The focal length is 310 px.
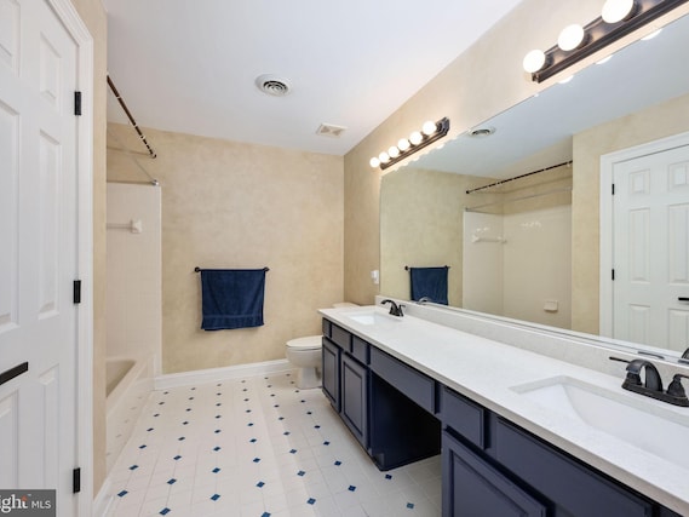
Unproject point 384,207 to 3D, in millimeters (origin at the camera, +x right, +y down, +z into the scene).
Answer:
(359, -446, 2716)

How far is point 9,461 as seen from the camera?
0.95m

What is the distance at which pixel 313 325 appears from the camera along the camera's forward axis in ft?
11.4

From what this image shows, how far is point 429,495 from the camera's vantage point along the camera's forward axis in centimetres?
155

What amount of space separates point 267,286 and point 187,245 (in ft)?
2.78

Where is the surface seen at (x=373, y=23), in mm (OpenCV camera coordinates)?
(157, -1233, 1628)

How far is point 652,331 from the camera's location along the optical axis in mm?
1038

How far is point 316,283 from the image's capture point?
3499mm

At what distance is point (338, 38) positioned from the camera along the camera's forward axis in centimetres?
174

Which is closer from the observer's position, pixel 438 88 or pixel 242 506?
pixel 242 506

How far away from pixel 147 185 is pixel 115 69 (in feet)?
3.54

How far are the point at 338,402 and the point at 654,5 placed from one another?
244cm

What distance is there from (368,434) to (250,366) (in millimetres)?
1856

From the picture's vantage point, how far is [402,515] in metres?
1.44

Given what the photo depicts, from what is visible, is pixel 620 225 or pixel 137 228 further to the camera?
pixel 137 228

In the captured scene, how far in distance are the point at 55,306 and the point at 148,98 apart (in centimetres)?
187

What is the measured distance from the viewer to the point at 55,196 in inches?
47.0

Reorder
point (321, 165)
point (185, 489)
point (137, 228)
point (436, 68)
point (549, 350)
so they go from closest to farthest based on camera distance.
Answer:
1. point (549, 350)
2. point (185, 489)
3. point (436, 68)
4. point (137, 228)
5. point (321, 165)

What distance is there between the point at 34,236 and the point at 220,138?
234 centimetres

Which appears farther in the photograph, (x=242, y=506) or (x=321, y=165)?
(x=321, y=165)

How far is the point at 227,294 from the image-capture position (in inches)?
122

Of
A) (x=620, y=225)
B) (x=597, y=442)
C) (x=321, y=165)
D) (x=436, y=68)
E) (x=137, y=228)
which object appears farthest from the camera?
(x=321, y=165)

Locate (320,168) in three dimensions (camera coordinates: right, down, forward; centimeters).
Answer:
(-26, -100, 350)
